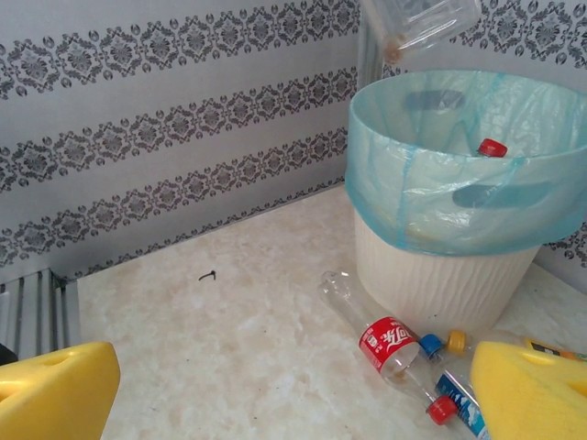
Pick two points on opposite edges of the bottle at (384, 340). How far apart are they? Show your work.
Real size ~ 24.9 cm
Edges: (332, 272), (447, 421)
Apparent size = sqrt((447 - 332)**2 + (421 - 272)**2) = 188 px
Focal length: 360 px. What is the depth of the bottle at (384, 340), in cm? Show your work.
Distance from the camera = focal length * real size / apparent size = 360 * 24.9 / 188 = 47.7 cm
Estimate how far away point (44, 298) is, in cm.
61.2
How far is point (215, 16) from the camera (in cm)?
59.1
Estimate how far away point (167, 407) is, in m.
0.452
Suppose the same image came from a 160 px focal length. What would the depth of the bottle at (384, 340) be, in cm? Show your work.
Distance from the camera = focal length * real size / apparent size = 160 * 24.9 / 188 = 21.2 cm
